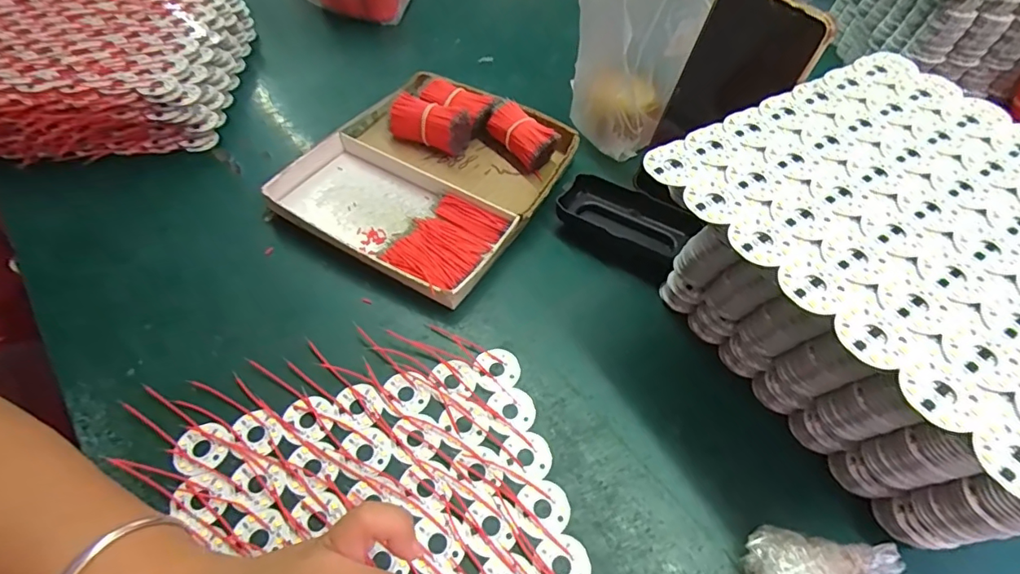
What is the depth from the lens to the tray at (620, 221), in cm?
41.1
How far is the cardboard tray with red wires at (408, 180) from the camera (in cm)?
43.3
